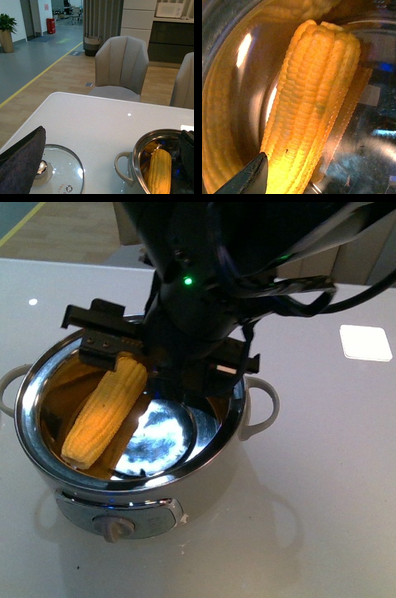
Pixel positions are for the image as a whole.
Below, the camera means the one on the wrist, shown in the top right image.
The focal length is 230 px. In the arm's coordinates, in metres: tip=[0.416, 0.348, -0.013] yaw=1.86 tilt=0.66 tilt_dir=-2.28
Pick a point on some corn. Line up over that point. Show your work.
Corn: at (312, 114)
Spot straight below the gripper: (377, 140)
Offset right in the image ≈ -0.037 m
Offset up in the image ≈ 0.020 m
Image right, in the arm's axes = (cos(yaw), sin(yaw)) = (cos(1.86), sin(1.86)) = (-0.285, 0.958)
Image up, in the arm's axes = (-sin(yaw), cos(yaw)) = (-0.958, -0.285)
Move = offset right × image right + offset up × image up = -0.037 × (-0.285, 0.958) + 0.020 × (-0.958, -0.285) = (-0.009, -0.041) m
Goal = tip + move = (0.416, 0.348) + (-0.009, -0.041) = (0.407, 0.307) m
Distance to move = √((-0.009)² + (-0.041)²) = 0.042 m
Lined up before the move (within 0.02 m)? 0.042 ≥ 0.02, so no
